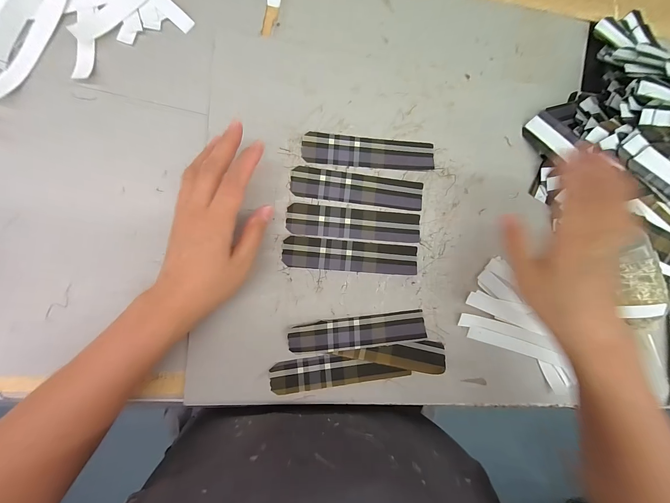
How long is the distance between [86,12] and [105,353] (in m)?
0.306

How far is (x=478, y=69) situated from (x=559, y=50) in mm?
108

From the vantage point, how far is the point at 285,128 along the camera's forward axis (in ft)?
0.950

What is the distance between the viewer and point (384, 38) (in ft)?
1.005

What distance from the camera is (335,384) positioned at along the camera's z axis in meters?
0.286

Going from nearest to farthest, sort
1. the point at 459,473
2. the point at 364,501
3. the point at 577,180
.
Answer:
the point at 364,501 < the point at 459,473 < the point at 577,180

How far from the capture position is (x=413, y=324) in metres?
0.298

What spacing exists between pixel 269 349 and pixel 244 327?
1.31 inches

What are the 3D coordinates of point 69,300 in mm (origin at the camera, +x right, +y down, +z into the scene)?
(-242, 45, 256)

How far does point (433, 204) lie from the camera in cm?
31.1

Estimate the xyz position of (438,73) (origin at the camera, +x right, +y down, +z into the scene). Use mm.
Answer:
(115, -198, 313)

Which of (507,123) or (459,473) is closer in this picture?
(459,473)

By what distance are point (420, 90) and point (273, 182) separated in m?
0.191

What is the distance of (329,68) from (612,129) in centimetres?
30.1

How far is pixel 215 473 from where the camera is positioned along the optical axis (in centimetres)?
17.3

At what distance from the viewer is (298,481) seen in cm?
17.7

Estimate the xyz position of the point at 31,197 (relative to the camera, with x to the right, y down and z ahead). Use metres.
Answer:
(-0.275, -0.049, 0.255)

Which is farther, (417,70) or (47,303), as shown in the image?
(417,70)

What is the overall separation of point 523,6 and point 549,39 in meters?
0.049

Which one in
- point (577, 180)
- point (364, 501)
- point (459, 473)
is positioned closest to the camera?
point (364, 501)

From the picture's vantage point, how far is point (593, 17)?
336 mm

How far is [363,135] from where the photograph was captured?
0.301 meters
